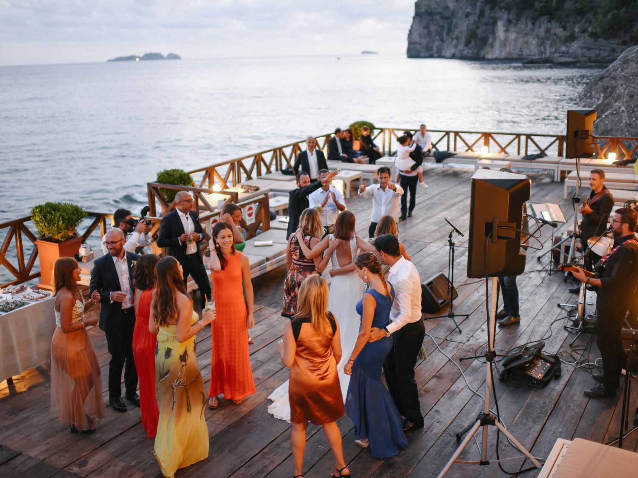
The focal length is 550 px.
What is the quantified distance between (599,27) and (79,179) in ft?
154

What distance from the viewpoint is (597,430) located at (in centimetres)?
432

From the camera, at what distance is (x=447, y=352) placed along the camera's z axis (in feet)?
18.5

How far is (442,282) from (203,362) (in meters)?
3.05

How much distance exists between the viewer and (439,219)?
10677mm

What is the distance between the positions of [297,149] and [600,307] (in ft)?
39.1

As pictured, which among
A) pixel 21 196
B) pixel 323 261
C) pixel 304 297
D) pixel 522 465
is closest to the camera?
pixel 304 297

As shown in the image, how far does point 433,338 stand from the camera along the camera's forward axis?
5.97 m

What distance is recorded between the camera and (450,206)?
11632 millimetres

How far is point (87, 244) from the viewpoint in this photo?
6718 mm

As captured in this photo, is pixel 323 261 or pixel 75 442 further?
pixel 323 261

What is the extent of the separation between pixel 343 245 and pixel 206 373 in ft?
5.94

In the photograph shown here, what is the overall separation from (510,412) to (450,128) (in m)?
43.9

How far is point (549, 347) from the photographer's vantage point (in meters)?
5.72

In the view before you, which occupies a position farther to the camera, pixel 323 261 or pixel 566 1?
pixel 566 1

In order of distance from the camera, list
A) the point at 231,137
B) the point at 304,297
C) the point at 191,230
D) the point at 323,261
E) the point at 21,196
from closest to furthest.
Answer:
the point at 304,297, the point at 323,261, the point at 191,230, the point at 21,196, the point at 231,137

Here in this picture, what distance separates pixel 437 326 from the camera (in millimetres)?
6265

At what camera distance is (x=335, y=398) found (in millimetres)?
3539

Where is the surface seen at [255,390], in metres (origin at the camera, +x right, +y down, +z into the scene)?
(-0.57, 1.35, 4.88)

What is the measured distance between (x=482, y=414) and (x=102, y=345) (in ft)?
13.0

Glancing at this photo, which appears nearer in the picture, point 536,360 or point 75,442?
point 75,442

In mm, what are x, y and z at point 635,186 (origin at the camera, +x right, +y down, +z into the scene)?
(6549, -1084, 11576)

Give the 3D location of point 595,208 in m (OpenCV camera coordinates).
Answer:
(3.27, -0.36, 6.59)
